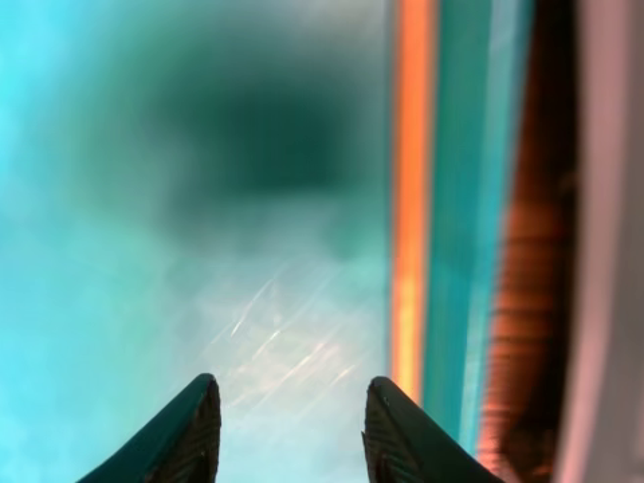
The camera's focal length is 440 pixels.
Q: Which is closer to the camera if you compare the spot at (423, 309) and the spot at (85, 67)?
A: spot at (85, 67)
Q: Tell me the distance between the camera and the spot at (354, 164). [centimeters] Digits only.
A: 11.3
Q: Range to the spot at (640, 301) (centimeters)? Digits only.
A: 12.7
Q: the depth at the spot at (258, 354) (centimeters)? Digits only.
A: 13.1
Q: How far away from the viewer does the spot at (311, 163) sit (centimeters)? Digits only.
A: 11.2
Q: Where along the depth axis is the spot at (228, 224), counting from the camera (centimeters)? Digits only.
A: 11.7
